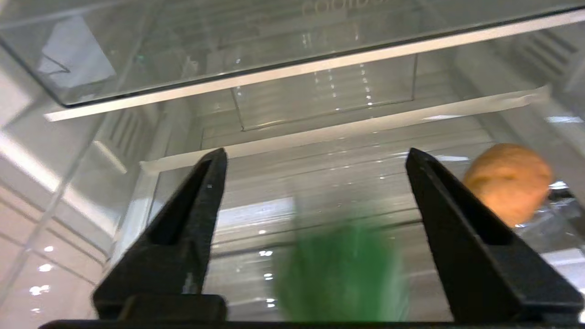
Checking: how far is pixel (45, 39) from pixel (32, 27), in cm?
1.0cm
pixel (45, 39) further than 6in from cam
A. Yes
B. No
A
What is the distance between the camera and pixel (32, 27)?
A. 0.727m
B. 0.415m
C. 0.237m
C
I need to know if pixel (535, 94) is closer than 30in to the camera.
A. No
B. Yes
B
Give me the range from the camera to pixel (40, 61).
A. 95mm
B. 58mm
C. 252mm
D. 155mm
C
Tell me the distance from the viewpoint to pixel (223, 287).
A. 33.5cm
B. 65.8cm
A
